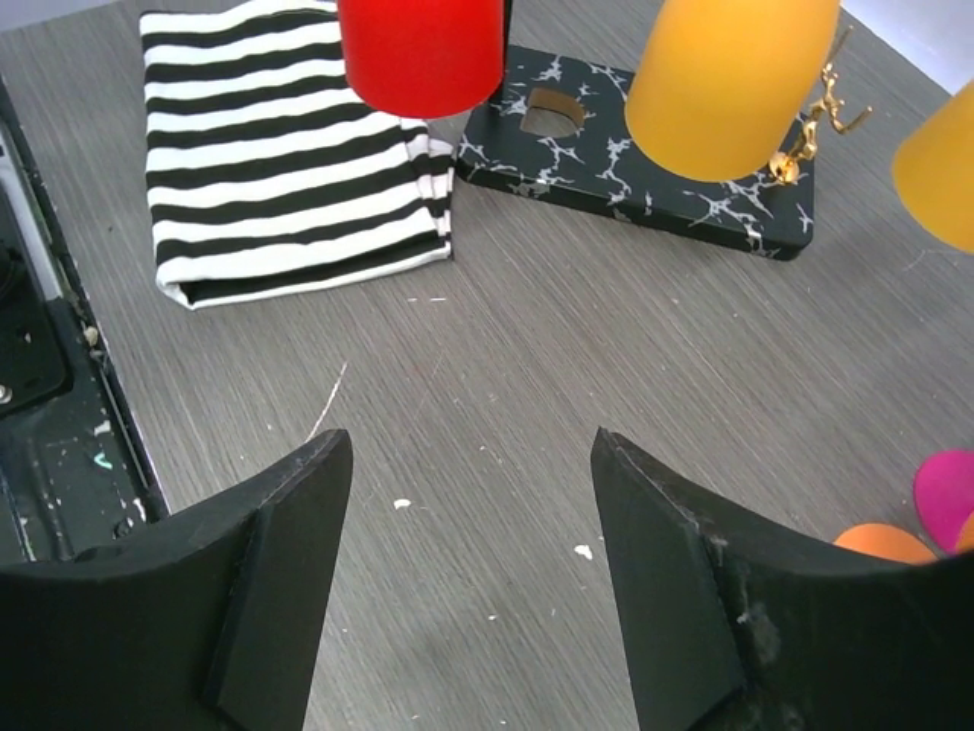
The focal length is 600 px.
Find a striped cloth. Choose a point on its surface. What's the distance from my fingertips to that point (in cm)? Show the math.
Where the fingertips would meet: at (470, 444), depth: about 14.9 cm
Striped cloth: at (289, 189), depth: about 42.3 cm
Ahead = object depth - fingertip depth = 42.3 - 14.9 = 27.4 cm
Right of the fingertips: about -13.2 cm
Down from the fingertips: about -14.8 cm
Straight-line distance = sqrt(ahead^2 + right^2 + down^2) = sqrt(27.4^2 + (-13.2)^2 + (-14.8)^2) = 33.8 cm
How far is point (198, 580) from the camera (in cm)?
7.0
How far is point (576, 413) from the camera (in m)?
0.372
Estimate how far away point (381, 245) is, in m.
0.396
